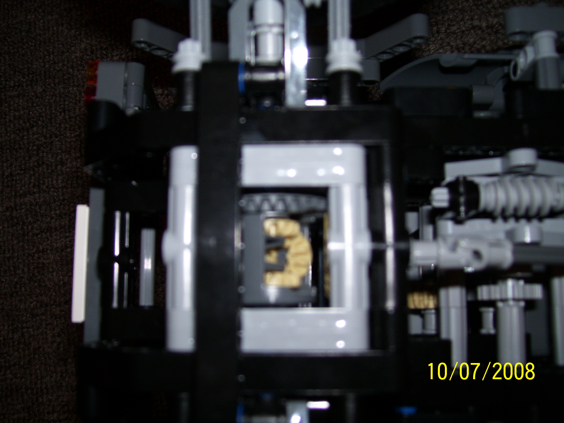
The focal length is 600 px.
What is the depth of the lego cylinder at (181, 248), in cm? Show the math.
Endpoints: (180, 146), (177, 351)
Actual size ≈ 4.1 cm
Size in the image = sqrt((180 - 177)^2 + (351 - 146)^2) = 205 px
Distance from the camera = focal length * actual size / size in the image = 600 * 4.1 / 205 = 12.0 cm
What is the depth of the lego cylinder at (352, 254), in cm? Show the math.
Endpoints: (348, 182), (348, 307)
Actual size ≈ 2.5 cm
Size in the image = 307 - 182 = 125 px
Distance from the camera = focal length * actual size / size in the image = 600 * 2.5 / 125 = 12.0 cm
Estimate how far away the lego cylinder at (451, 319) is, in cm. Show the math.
Endpoints: (453, 285), (454, 364)
Actual size ≈ 2.2 cm
Size in the image = sqrt((454 - 453)^2 + (364 - 285)^2) = 79 px
Distance from the camera = focal length * actual size / size in the image = 600 * 2.2 / 79 = 16.7 cm
